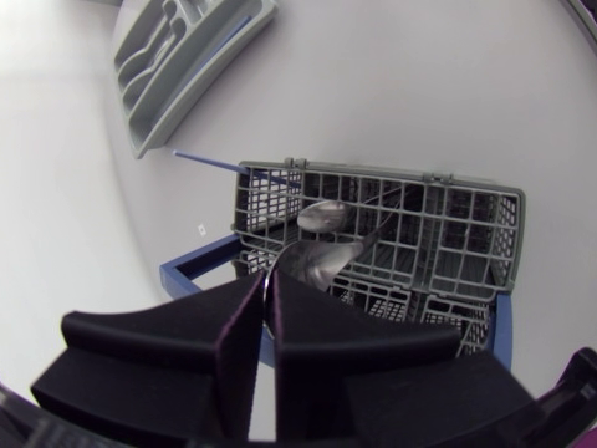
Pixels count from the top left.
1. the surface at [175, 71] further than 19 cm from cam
Yep.
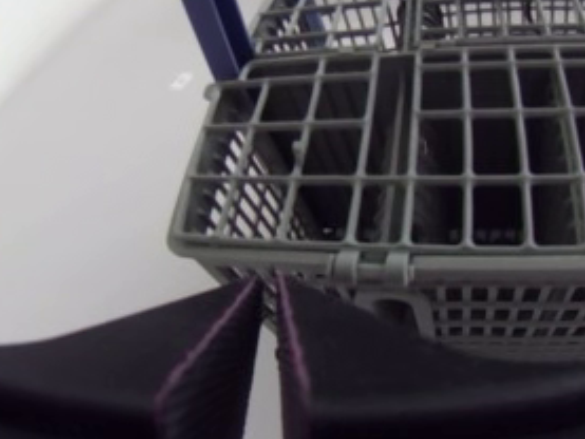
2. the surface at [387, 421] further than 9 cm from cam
Nope.
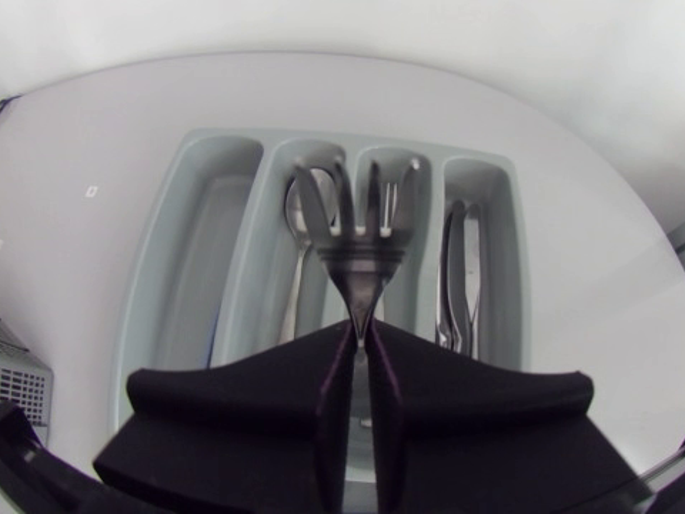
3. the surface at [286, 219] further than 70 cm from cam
Nope.
